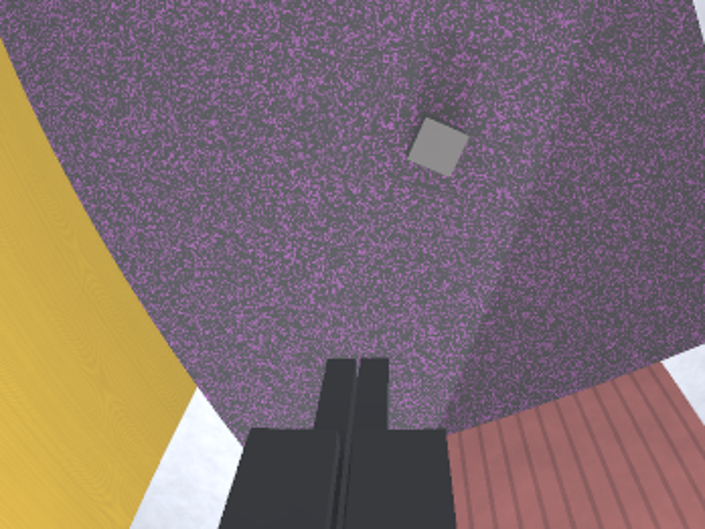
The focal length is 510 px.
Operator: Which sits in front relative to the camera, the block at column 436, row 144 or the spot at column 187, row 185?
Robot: block at column 436, row 144
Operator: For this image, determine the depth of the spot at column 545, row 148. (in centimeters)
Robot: 34.2
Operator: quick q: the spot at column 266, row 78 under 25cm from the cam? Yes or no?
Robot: no
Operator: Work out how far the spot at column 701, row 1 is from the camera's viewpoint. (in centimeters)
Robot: 82.7
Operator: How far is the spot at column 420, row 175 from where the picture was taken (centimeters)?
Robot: 35.9
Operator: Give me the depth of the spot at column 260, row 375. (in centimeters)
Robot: 44.2
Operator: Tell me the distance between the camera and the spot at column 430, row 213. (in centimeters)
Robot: 37.0
